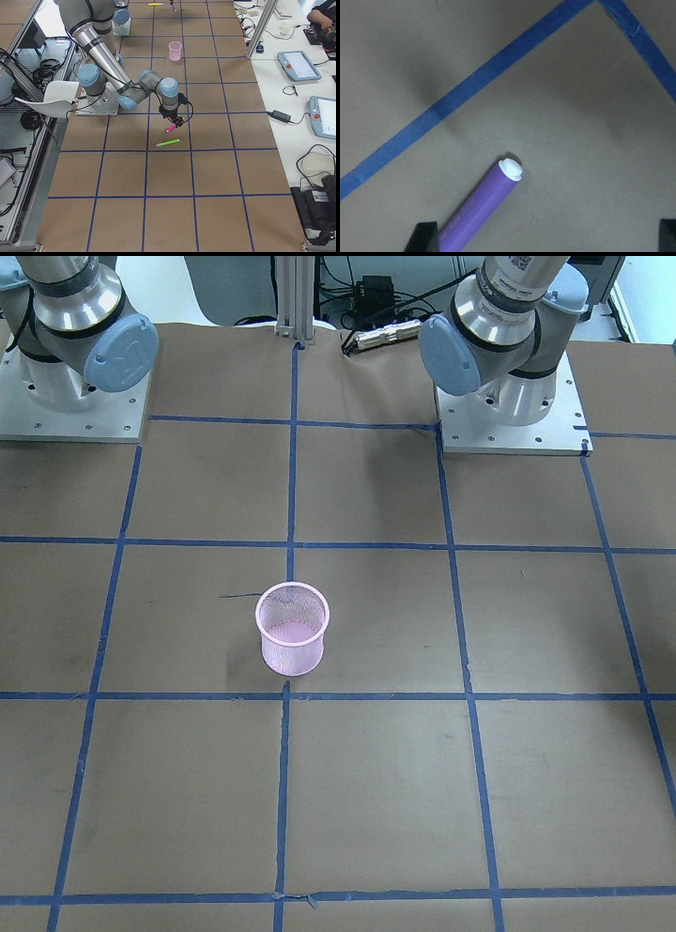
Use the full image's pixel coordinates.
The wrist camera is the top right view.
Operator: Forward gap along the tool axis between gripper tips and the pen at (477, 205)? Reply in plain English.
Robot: Along where the gripper points, the separation between its tips and the pen at (477, 205) is 6.5 centimeters.
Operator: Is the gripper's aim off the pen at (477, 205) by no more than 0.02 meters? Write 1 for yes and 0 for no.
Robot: 0
